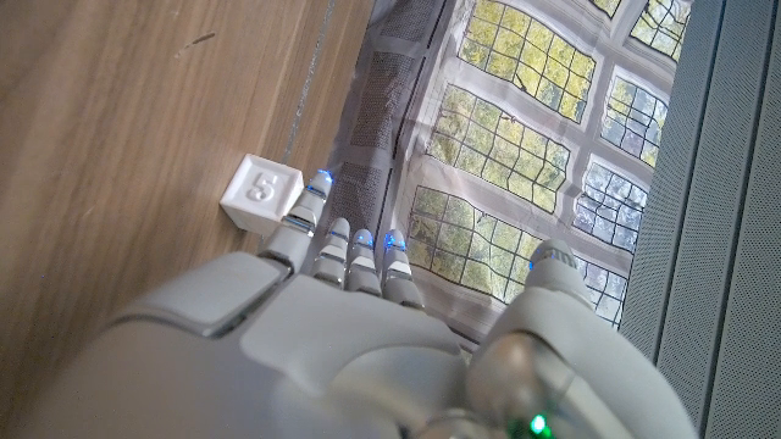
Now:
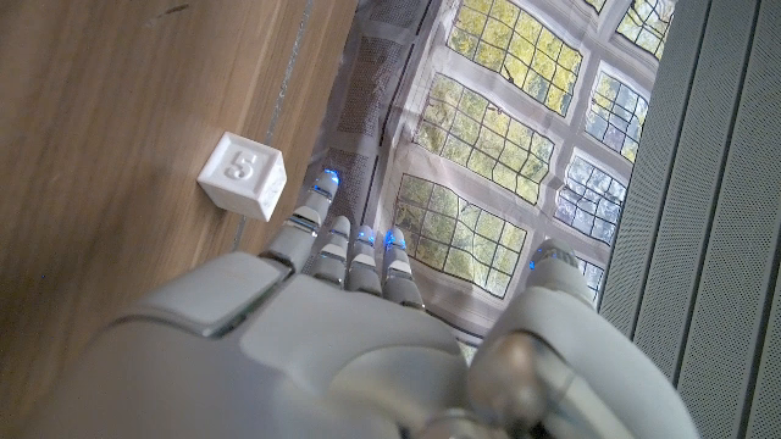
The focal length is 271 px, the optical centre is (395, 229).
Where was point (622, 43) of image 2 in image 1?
[637, 46]
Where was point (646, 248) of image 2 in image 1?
[668, 253]
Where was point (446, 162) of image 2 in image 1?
[460, 173]
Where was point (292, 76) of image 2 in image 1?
[308, 94]
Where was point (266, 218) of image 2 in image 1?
hidden
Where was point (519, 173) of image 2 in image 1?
[535, 182]
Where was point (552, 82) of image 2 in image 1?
[565, 89]
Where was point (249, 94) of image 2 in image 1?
[269, 115]
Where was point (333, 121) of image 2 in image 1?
[346, 135]
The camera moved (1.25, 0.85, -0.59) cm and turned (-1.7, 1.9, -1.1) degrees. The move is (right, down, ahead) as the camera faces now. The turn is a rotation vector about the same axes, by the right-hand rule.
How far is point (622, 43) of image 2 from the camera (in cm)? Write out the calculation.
Match in image 1: (637, 46)
Lens distortion: small, but non-square pixels can throw off triangulation
Estimated depth ≈ 72.9 cm
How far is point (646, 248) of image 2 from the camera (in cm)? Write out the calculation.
Match in image 1: (668, 253)
Lens distortion: small
Without the rotation = (668, 253) rotated by (1.7, -1.9, 1.1) degrees = (649, 249)
Shift in x = 649 - 646 = 3 px, too small to triangulate
Estimated depth ≈ 133.0 cm
